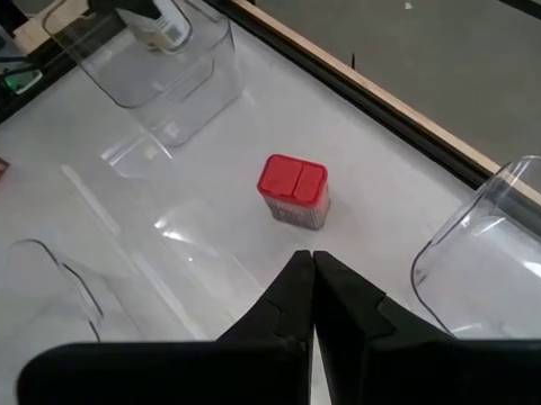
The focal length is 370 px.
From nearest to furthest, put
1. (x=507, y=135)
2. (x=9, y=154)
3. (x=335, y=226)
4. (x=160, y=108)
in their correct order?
(x=335, y=226) → (x=160, y=108) → (x=9, y=154) → (x=507, y=135)

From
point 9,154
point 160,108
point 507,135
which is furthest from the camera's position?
point 507,135

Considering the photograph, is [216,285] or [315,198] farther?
[216,285]

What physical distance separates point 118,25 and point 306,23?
4.555ft

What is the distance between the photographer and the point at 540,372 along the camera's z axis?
3.4 centimetres

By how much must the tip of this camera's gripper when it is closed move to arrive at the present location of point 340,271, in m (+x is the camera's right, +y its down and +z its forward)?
(0.004, -0.002, -0.020)

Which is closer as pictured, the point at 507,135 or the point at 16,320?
the point at 16,320

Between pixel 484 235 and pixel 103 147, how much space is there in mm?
515

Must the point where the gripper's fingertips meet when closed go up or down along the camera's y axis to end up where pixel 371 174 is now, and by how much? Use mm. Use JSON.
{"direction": "up", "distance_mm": 53}

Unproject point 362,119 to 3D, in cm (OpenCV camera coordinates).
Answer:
(12.1, -10.8, 47.6)

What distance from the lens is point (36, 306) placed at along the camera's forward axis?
1.512 feet

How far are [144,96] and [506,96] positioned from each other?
1449 mm

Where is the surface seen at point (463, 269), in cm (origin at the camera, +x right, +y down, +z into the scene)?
(20.6, 7.1, 38.1)

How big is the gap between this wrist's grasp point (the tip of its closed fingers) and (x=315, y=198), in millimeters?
253

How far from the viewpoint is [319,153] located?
470 millimetres

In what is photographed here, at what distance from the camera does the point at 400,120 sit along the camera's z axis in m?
0.449

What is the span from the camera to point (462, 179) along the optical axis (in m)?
0.415

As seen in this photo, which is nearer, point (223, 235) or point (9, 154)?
point (223, 235)

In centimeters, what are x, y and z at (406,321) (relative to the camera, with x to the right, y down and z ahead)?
(2.4, 2.1, 6.4)

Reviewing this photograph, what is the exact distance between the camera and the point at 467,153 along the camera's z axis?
0.417 meters

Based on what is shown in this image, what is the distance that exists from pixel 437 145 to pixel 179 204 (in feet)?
1.079

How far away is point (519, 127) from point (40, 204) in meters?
1.556

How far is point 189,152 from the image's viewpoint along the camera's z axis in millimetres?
509

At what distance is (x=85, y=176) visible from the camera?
1.731 ft

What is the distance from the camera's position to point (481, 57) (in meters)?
1.517

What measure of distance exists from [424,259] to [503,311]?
8.9 centimetres

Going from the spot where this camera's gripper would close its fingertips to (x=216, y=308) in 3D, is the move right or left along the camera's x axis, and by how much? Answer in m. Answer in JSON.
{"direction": "left", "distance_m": 0.074}
